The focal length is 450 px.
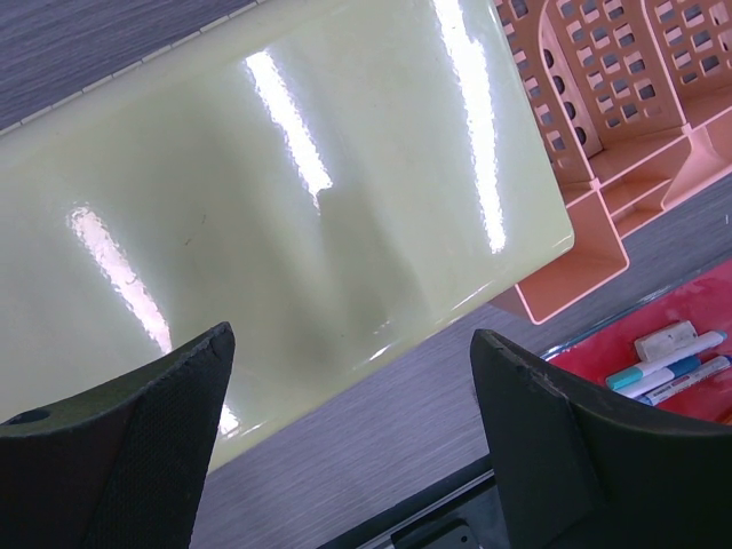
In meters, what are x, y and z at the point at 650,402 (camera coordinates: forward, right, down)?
(0.405, 0.258, 0.114)

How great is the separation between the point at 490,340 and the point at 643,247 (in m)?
0.364

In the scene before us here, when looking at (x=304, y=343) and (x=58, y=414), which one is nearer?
(x=58, y=414)

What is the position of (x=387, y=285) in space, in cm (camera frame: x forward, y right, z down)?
(18.3, 0.8, 0.3)

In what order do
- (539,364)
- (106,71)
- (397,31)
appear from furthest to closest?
1. (106,71)
2. (397,31)
3. (539,364)

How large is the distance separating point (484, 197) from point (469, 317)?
0.727 ft

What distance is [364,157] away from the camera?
0.169 metres

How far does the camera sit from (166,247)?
15.9 cm

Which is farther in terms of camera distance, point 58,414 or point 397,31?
point 397,31

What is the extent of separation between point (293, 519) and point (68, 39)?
16.15 inches

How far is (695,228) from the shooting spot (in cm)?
42.4

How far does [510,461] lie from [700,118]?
1.108 feet

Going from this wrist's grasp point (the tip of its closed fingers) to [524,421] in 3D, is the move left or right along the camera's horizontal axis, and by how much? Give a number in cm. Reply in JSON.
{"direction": "right", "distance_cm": 4.0}

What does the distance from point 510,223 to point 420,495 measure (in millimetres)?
312

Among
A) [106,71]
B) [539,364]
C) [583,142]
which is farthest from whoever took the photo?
[583,142]

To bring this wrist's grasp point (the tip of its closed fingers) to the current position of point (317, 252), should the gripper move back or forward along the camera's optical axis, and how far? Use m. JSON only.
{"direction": "forward", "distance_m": 0.023}

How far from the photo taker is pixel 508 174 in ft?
0.611

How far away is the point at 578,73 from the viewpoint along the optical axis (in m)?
0.371

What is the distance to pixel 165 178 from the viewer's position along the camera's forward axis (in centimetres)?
15.4

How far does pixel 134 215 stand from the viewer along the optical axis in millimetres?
154

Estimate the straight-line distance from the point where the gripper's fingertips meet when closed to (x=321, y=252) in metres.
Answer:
0.039

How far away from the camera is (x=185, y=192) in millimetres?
156

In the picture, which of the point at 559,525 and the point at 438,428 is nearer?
the point at 559,525

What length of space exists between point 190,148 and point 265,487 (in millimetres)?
318

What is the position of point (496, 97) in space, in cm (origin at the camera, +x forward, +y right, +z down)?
(17.8, 5.2, -7.1)

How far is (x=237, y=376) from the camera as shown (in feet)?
0.575

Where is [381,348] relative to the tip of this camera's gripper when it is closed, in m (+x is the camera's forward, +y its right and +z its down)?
(0.039, 0.009, 0.012)
